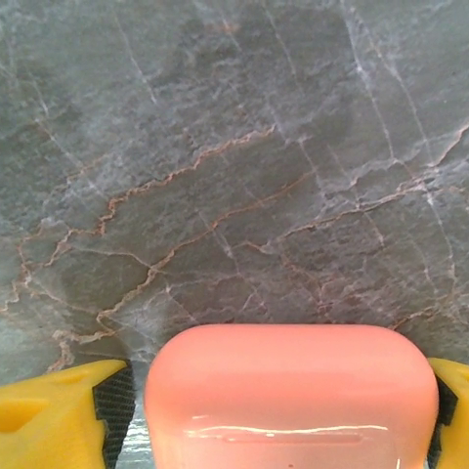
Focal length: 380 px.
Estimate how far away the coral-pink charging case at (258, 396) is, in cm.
7.4
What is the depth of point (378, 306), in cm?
8.5
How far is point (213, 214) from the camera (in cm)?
7.8
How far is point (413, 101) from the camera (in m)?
0.069
